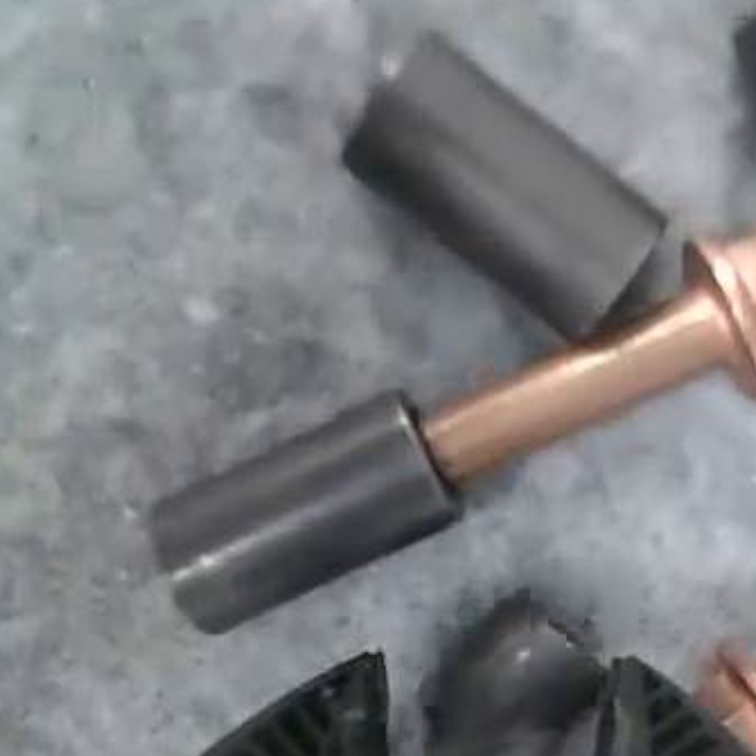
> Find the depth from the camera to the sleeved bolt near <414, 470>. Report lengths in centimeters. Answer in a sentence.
The camera sees the sleeved bolt near <414, 470> at a depth of 12.5 cm.
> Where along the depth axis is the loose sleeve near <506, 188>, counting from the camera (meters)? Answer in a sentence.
The loose sleeve near <506, 188> appears at a camera distance of 0.116 m.
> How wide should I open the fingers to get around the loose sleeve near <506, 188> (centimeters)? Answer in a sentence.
The physical width of the loose sleeve near <506, 188> comes out to 1.8 cm.
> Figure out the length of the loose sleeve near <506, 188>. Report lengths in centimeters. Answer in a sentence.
A ruler laid along the loose sleeve near <506, 188> would read about 3.7 cm.
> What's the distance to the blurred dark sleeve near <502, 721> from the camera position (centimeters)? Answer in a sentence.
The z-distance from the camera to the blurred dark sleeve near <502, 721> is 13.5 cm.
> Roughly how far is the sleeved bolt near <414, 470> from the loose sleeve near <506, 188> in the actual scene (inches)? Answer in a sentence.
The loose sleeve near <506, 188> lies at a distance from the sleeved bolt near <414, 470> of about 1.4 in.
